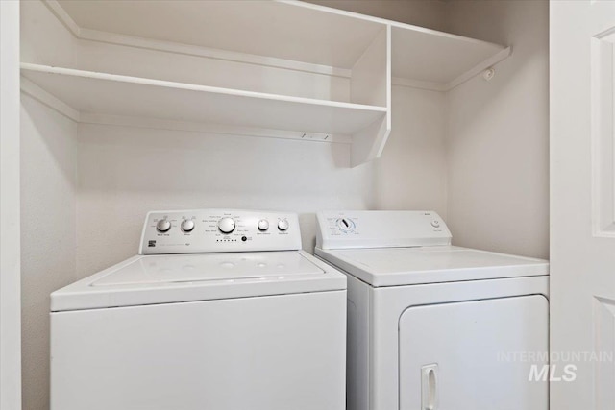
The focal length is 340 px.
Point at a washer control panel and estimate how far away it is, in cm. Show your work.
Location: (218, 230)
Endpoints: (141, 234), (299, 230)
Size in the image = sqrt((299 - 141)**2 + (234 - 230)**2) = 158 px
Real size ~ 59.7 cm
Distance = focal length * real size / size in the image = 340 * 59.7 / 158 = 128.5 cm
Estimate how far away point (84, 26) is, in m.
1.32
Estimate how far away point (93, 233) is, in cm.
136.3
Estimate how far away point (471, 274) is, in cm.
101.5
